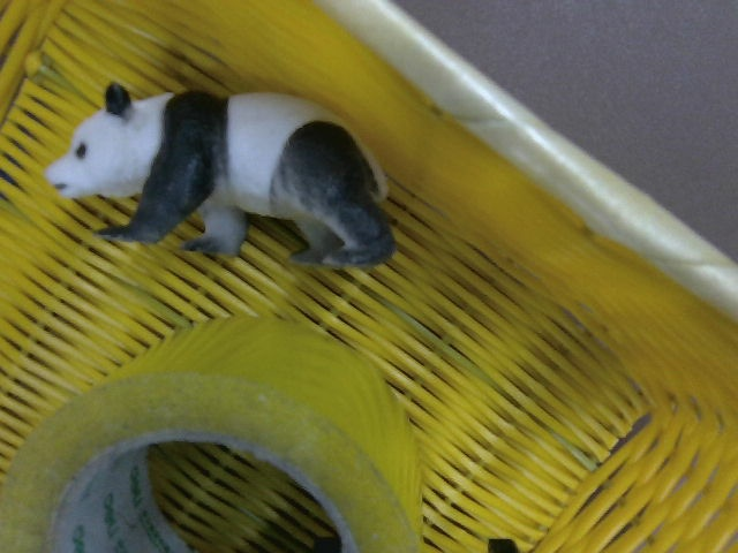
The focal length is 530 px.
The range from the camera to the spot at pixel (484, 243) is 157mm.
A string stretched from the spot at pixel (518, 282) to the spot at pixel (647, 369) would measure 45mm.
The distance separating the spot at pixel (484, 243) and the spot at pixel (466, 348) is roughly 34mm.
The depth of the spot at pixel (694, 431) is 152mm.
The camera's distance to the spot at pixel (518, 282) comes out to 161mm.
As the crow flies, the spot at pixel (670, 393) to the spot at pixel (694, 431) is 12mm.
